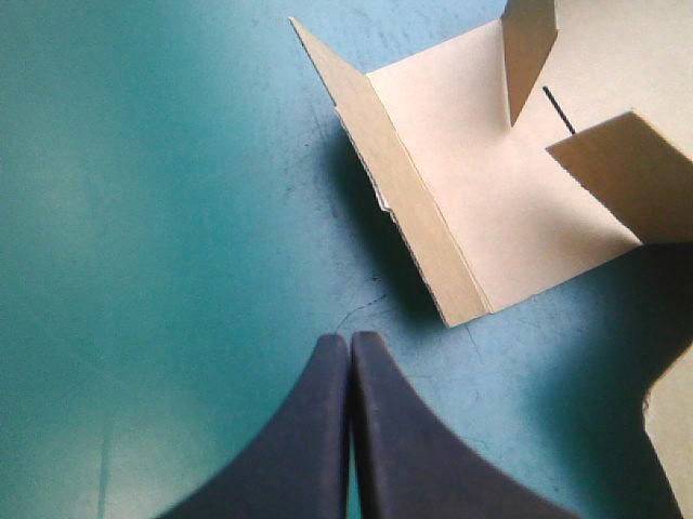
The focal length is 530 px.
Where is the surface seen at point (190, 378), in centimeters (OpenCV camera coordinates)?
(-8.8, 8.5, 31.2)

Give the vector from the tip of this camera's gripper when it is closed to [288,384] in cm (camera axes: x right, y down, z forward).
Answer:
(-3.3, 5.6, 19.0)

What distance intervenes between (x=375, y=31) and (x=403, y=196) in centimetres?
14.9

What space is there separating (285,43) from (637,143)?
235 millimetres

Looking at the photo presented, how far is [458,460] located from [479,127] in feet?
1.01

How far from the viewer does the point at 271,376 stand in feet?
1.02

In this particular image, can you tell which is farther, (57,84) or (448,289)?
(57,84)

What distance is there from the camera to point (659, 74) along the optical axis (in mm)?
360

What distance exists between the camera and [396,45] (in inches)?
14.62

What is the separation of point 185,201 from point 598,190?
0.803 feet

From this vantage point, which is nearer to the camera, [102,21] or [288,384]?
[288,384]

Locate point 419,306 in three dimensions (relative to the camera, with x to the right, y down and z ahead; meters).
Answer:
(0.046, 0.044, 0.321)

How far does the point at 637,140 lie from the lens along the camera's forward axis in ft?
0.79

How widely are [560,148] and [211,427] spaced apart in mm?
243

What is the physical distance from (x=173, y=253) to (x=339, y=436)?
273mm

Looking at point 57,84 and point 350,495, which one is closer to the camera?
point 350,495

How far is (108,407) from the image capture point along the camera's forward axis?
0.31 meters

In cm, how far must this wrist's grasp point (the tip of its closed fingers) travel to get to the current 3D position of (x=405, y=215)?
16.2

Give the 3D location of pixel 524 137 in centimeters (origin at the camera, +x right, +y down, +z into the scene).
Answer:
(11.8, -6.2, 34.9)

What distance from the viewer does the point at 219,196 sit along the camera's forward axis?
343 millimetres

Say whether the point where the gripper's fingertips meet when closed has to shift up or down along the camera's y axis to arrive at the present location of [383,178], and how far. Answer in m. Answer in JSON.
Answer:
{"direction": "up", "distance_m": 0.059}

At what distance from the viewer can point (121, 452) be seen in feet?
0.99

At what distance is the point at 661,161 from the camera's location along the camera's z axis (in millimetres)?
243

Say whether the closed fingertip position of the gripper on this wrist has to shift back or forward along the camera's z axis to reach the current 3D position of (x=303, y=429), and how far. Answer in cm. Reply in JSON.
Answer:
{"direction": "back", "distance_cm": 4.1}

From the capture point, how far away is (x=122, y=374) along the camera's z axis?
31.4cm
